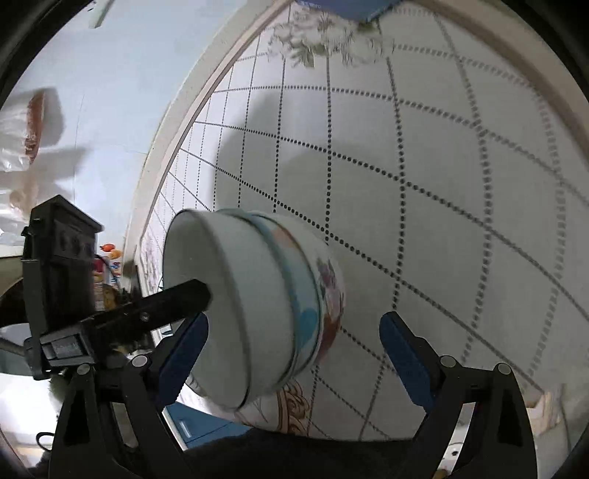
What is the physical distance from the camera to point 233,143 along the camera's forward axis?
256 millimetres

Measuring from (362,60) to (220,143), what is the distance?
211 mm

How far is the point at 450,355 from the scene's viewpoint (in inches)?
4.45

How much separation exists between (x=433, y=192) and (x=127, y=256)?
0.980 m

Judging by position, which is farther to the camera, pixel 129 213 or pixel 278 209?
pixel 129 213

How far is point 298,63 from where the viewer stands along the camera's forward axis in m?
0.184

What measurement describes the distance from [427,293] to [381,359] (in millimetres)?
62

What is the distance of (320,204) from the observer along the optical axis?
0.587ft

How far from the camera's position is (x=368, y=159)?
15.0 cm

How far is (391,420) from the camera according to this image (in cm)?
13.7

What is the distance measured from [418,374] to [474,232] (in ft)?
0.305

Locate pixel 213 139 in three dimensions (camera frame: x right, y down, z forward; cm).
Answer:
(-11.5, -15.9, 29.0)

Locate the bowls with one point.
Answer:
[250,313]

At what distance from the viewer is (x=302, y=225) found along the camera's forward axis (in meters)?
0.188

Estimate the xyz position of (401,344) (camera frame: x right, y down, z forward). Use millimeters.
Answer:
(46, 40, 82)

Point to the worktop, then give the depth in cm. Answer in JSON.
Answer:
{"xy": [460, 184], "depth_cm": 10.9}

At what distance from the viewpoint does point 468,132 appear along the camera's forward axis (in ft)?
0.326

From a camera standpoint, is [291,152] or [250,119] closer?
[291,152]

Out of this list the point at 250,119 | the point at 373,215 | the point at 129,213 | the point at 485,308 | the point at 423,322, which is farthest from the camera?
the point at 129,213
